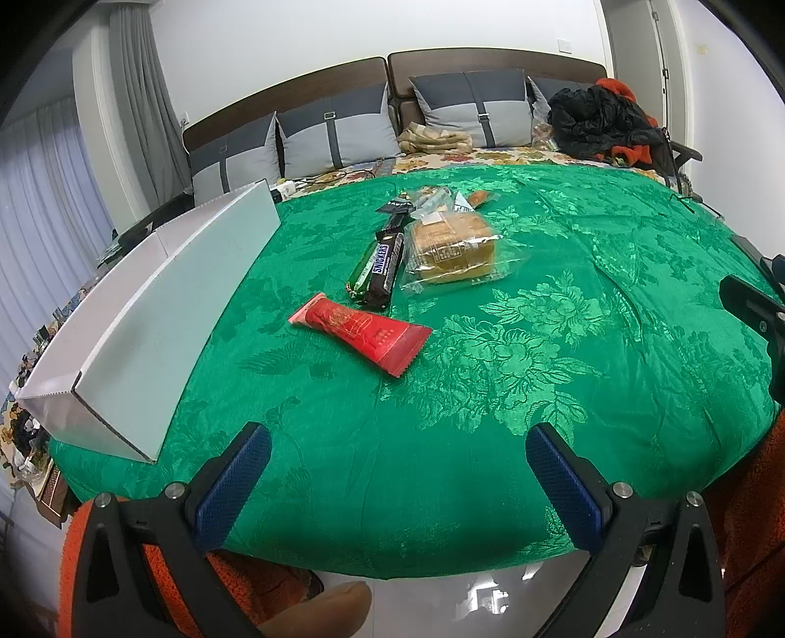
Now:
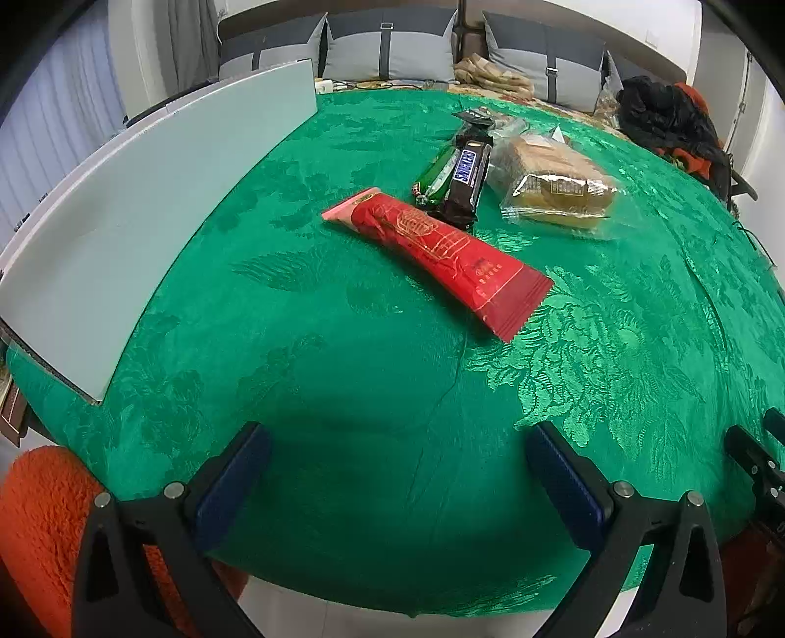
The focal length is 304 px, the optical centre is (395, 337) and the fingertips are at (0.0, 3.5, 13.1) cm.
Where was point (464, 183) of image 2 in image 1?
[379, 274]
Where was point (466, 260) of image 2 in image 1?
[370, 333]
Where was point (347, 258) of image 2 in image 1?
[309, 347]
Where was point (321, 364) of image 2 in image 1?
[297, 413]
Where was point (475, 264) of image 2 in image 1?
[375, 334]
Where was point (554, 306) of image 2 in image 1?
[448, 345]
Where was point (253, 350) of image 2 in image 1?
[257, 413]
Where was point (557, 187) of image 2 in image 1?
[439, 257]
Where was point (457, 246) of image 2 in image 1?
[364, 325]
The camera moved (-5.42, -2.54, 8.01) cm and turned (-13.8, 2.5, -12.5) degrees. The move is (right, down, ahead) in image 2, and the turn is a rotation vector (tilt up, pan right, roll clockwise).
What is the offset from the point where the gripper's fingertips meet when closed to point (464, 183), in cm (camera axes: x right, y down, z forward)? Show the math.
In image 1: (379, 274)
Lens distortion: too large to triangulate
Depth by eye: about 18.9 cm
Right of the camera: about 4.8 cm
Down from the camera: about -10.8 cm
From the fingertips = (right, down, depth) - fingertips = (4.8, -10.8, 18.9) - (0.0, 3.5, 13.1) = (4.8, -14.3, 5.8) cm
Is that point where the fingertips would close? no
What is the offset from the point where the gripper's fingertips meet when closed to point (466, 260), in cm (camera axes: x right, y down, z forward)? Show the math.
In image 1: (370, 333)
Lens distortion: small
Without the rotation = (370, 333) rotated by (13.8, -2.5, 12.5) degrees = (365, 251)
Disparity in x = 365 - 466 = -101 px
Pixels from centre = 365 - 395 = -30 px
Depth = (focal length * move right - pixels from centre * move ahead) / disparity = (304 * (-5.42) - (-30) * 8.01) / (-101) = (-1647.68 - (-240.3)) / (-101) = -1407.38 / (-101) = 13.9 cm
Right of the camera: about 3.4 cm
Down from the camera: about -3.7 cm
From the fingertips = (right, down, depth) - fingertips = (3.4, -3.7, 13.9) - (0.0, 3.5, 13.1) = (3.4, -7.2, 0.8) cm
Is that point where the fingertips would close? no
